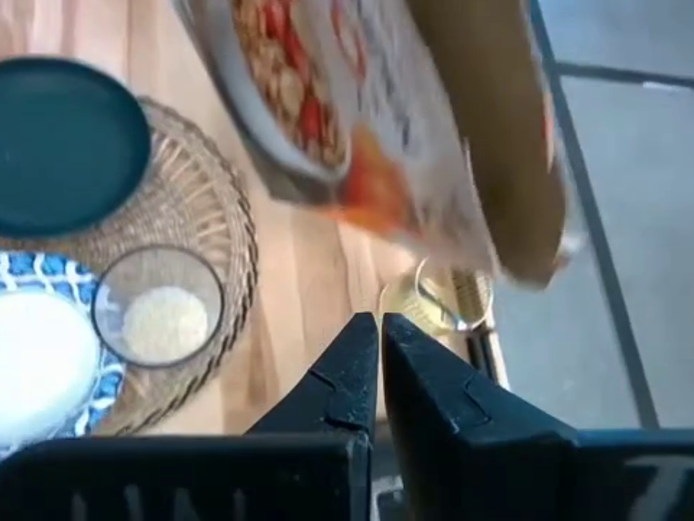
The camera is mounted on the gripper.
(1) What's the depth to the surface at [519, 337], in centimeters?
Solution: Approx. 149.1 cm.
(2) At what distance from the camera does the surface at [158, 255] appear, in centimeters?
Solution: Approx. 46.9 cm.
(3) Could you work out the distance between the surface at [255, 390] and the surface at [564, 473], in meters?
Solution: Approx. 0.446 m.
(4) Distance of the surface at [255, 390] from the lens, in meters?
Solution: Approx. 0.457 m.
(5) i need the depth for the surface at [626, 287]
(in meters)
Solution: Approx. 1.677 m.
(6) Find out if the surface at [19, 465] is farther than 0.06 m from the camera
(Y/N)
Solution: N.
